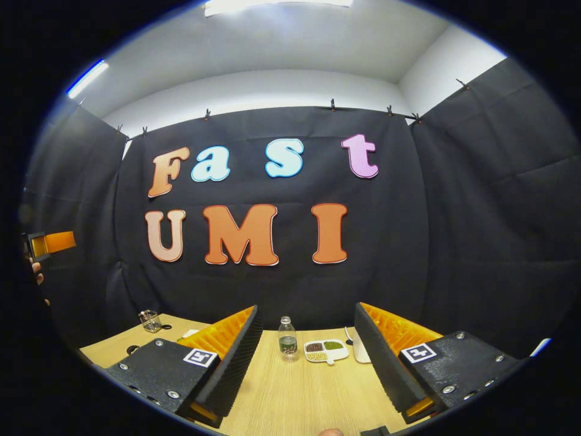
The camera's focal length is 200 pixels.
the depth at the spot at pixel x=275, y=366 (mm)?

~469 millimetres

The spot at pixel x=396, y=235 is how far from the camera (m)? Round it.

~0.86 metres

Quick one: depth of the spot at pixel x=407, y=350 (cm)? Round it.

~6 centimetres

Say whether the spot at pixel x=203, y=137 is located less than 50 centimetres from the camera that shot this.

no

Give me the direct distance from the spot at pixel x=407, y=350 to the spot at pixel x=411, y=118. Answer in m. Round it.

~1.57 metres

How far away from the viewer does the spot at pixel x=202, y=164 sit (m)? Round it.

~0.92 metres

